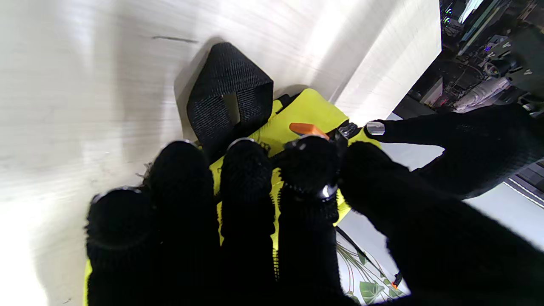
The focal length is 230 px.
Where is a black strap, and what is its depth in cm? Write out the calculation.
Position in the image: (231, 75)
Opposite edges: (189, 121), (260, 69)
Apparent size = sqrt((260 - 189)^2 + (121 - 69)^2) = 88 px
True size ≈ 4.9 cm
Distance = focal length * true size / apparent size = 230 * 4.9 / 88 = 12.8 cm
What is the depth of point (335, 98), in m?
0.289
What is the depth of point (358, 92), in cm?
33.7
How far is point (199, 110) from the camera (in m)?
0.128
